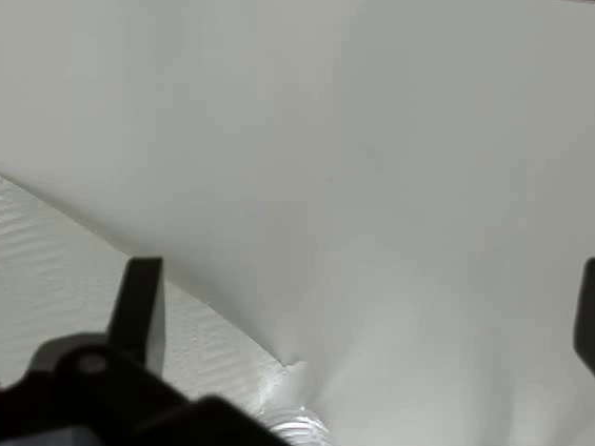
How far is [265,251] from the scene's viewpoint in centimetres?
45.4

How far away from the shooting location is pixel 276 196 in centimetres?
45.3

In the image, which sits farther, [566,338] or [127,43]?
[566,338]

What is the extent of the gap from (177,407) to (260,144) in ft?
1.169

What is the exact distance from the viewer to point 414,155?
46.8 cm

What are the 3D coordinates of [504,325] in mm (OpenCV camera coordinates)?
(125, 62, 487)

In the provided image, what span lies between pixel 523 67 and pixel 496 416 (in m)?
0.213

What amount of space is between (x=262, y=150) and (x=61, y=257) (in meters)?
0.130

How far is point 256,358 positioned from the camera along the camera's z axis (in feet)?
1.495

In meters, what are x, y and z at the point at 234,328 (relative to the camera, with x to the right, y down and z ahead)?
(-0.037, 0.062, 0.451)

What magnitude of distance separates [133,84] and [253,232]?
0.110 meters

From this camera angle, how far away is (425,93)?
46.6cm

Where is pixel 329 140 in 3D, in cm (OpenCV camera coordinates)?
(1.8, -4.9, 45.7)

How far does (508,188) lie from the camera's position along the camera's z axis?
18.90 inches

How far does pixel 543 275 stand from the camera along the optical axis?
48.9 centimetres

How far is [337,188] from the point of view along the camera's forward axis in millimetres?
460

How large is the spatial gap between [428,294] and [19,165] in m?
0.252

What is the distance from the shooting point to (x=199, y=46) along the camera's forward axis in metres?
0.438

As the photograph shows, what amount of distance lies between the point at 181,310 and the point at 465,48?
23.0 centimetres

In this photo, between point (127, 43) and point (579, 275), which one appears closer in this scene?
point (127, 43)
